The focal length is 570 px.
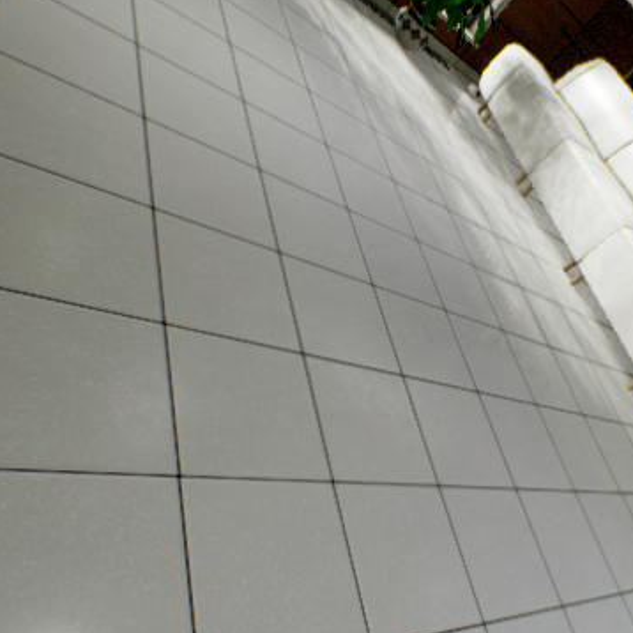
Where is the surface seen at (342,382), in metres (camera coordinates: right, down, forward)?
(0.11, 0.25, 2.08)

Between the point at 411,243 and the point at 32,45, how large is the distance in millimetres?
1818

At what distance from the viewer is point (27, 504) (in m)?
1.26

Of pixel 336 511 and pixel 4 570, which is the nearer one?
pixel 4 570

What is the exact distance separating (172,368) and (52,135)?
90 centimetres

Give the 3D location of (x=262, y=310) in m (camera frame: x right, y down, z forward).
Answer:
(-0.18, -0.01, 2.08)

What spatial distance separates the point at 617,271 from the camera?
410 cm

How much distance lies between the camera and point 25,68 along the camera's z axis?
85.4 inches

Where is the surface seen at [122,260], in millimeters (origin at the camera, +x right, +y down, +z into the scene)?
(-574, -154, 1858)

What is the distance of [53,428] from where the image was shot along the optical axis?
1.40m

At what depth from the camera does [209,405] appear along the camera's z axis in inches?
66.3

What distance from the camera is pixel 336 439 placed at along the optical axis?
1.89 meters

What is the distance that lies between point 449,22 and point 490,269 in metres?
2.58

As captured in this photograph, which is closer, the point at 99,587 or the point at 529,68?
the point at 99,587

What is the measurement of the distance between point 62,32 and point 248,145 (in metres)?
0.77

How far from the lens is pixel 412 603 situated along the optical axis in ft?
5.33

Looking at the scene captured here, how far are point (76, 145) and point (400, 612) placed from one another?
5.98 ft

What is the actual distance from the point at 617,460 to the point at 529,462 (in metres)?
0.98

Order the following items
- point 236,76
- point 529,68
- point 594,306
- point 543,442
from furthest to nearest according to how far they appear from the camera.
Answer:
point 529,68 > point 594,306 > point 236,76 > point 543,442

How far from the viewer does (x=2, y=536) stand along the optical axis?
119 cm

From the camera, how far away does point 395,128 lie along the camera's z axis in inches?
161

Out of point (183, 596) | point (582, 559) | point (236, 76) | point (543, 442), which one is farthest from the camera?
point (236, 76)

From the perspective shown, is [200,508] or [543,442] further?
[543,442]
